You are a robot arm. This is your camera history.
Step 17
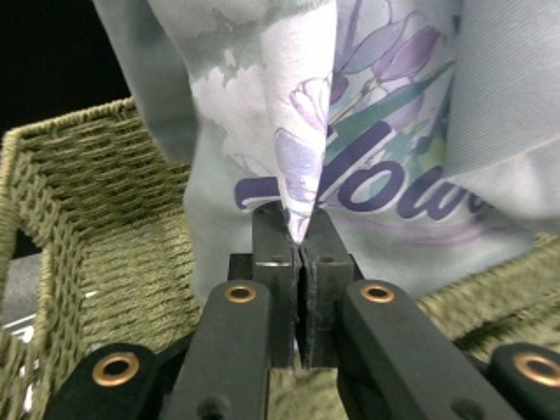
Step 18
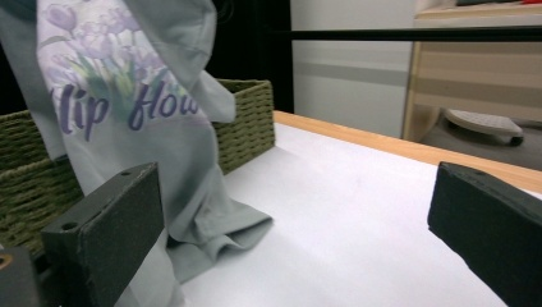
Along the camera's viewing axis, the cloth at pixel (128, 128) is 24.9 centimeters out.
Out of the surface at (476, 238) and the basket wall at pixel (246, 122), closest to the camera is the surface at (476, 238).
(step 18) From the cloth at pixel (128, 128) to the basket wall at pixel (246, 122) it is 21.4 centimeters.
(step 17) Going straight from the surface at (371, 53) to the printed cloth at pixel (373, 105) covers 1.6 centimeters.
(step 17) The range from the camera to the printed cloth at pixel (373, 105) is 12.1 centimeters.
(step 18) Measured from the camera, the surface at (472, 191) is 7.5 centimeters away.
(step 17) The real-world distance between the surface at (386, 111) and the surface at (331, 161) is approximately 2.3 centimeters.
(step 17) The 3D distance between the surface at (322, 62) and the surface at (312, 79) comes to 0.4 centimeters.
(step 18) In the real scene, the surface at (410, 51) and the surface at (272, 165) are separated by 122.8 centimeters, point to point.
